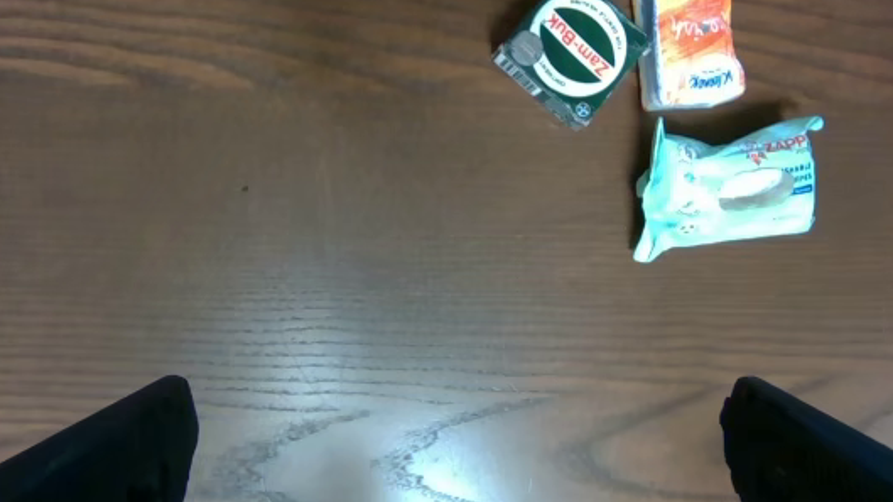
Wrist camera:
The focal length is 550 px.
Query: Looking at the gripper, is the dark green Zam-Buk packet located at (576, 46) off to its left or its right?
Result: Right.
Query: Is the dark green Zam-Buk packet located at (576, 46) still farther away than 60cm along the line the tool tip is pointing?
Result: Nope.
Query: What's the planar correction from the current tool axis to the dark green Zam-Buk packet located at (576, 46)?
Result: Right: 6.6cm, up: 2.4cm.
